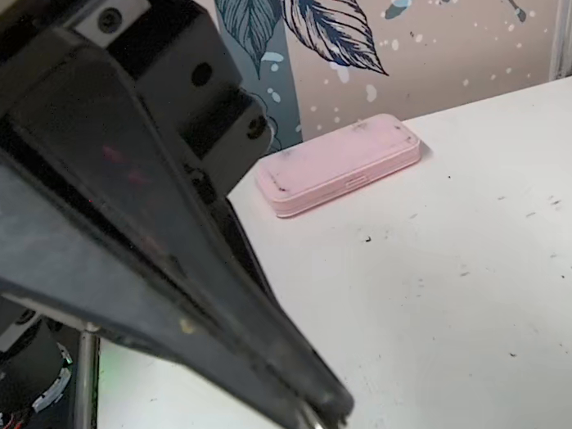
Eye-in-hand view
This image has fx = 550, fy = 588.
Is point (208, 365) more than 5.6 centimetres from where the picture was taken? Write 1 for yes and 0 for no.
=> 1
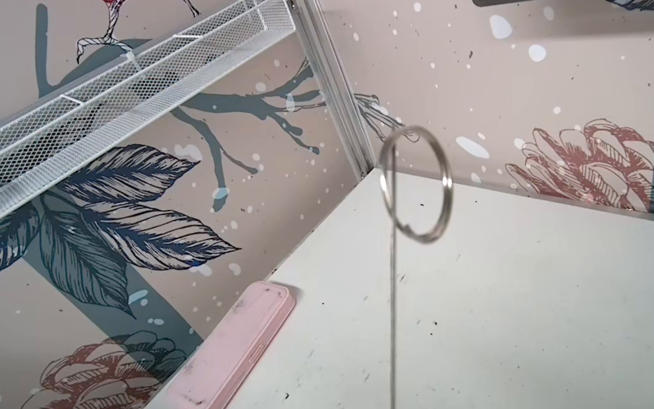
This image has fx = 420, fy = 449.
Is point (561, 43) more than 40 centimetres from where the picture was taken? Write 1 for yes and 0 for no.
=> 1
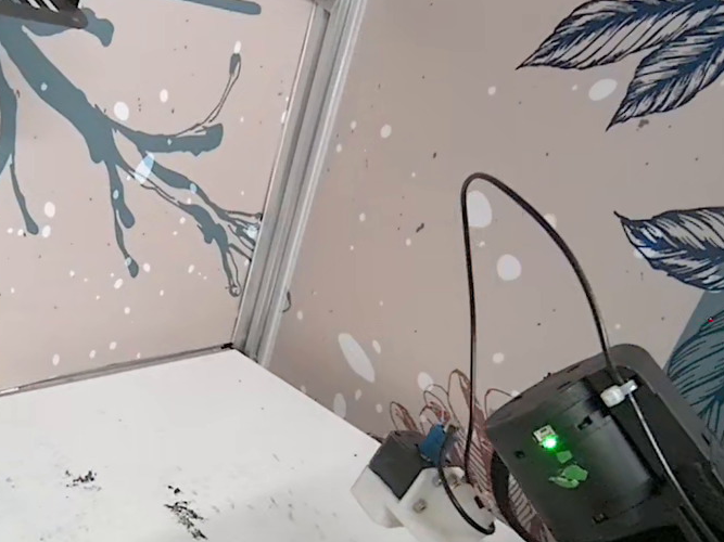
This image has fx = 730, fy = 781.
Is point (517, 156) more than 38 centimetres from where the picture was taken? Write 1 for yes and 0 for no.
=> 1
